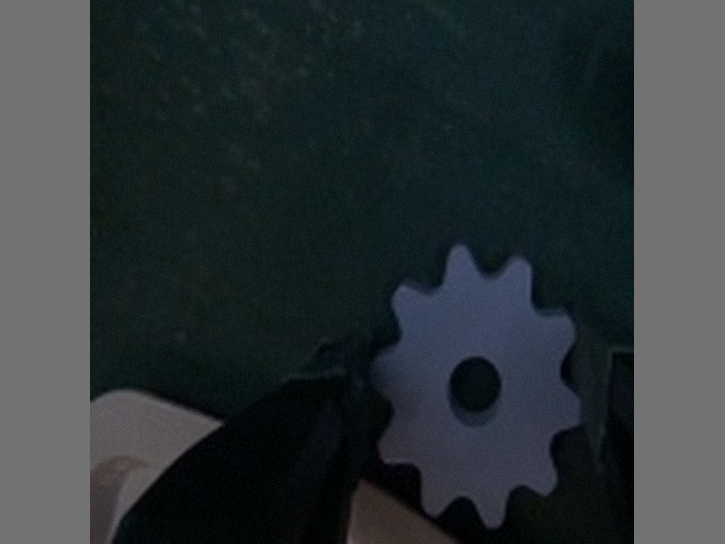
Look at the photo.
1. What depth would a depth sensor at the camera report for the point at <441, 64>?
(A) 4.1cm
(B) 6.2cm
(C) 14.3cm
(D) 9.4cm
(C)
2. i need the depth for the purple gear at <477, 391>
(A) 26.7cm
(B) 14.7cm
(B)
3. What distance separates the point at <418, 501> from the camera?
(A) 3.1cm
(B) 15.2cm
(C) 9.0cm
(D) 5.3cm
(B)
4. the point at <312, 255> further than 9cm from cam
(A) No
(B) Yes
(B)
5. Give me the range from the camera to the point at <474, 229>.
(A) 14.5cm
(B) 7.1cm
(A)
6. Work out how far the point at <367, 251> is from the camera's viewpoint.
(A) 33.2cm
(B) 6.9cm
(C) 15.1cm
(C)
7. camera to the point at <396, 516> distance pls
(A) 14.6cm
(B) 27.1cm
(A)
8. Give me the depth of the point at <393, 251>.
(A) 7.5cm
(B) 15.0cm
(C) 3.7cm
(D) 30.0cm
(B)
